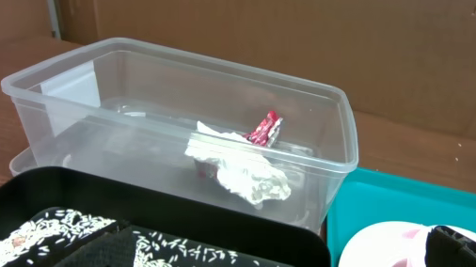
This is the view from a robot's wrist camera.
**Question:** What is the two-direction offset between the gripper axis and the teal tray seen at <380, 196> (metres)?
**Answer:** Right by 0.127 m, down by 0.178 m

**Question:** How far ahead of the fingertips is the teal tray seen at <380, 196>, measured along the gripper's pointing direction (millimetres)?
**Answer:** 245 mm

